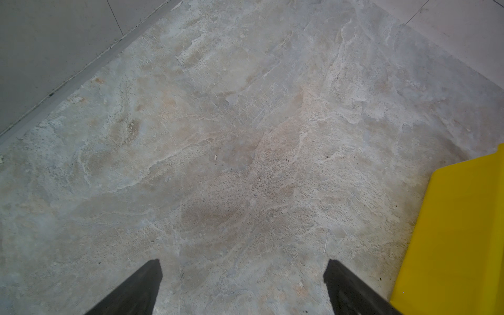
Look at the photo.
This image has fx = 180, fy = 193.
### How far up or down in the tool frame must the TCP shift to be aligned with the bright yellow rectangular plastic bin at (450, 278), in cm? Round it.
7 down

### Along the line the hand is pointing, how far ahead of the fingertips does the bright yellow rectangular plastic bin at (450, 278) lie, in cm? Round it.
3

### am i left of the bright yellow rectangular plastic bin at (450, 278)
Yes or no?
yes

